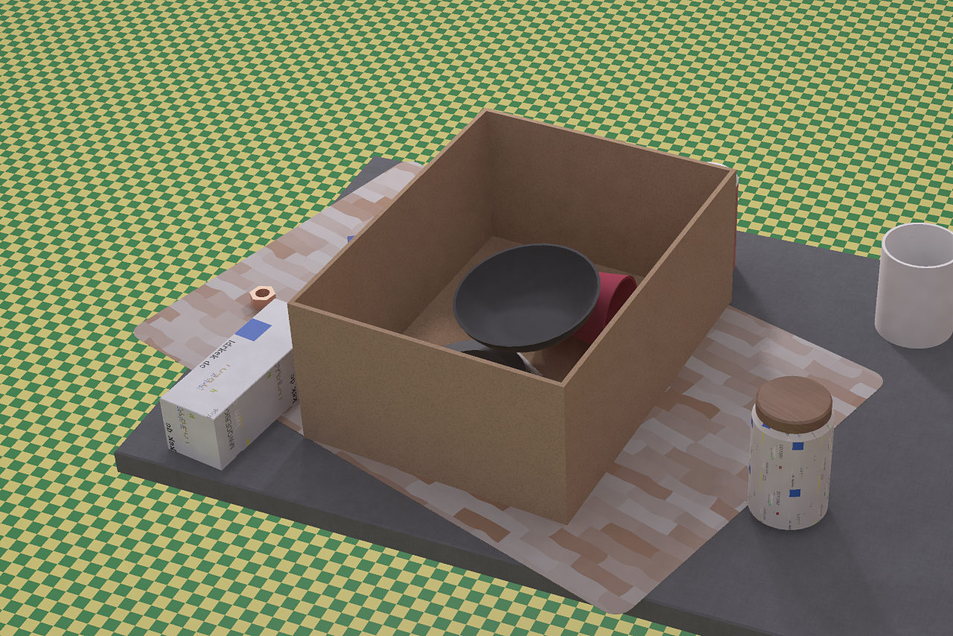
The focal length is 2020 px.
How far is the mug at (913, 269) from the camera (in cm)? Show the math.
Physical size ≈ 13.2 cm
Edge pixels: (913, 223), (913, 348)
Size in pixels = 348 − 223 = 125 px
Depth = focal length × physical size ÷ size in pixels = 2020 × 13.2 ÷ 125 = 213.3 cm
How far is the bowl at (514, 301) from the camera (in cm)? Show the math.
Physical size ≈ 15.4 cm
Edge pixels: (454, 316), (599, 280)
Size in pixels = √((599 − 454)² + (316 − 280)²) = 149 px
Depth = focal length × physical size ÷ size in pixels = 2020 × 15.4 ÷ 149 = 208.8 cm
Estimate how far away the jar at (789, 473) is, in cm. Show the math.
Physical size ≈ 14.7 cm
Edge pixels: (787, 530), (794, 376)
Size in pixels = √((794 − 787)² + (530 − 376)²) = 154 px
Depth = focal length × physical size ÷ size in pixels = 2020 × 14.7 ÷ 154 = 192.8 cm
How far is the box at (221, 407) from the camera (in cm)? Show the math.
Physical size ≈ 16.0 cm
Edge pixels: (173, 449), (292, 346)
Size in pixels = √((292 − 173)² + (449 − 346)²) = 157 px
Depth = focal length × physical size ÷ size in pixels = 2020 × 16.0 ÷ 157 = 205.9 cm
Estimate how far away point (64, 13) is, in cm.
422.5
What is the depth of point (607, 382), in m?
1.929
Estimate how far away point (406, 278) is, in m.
2.156
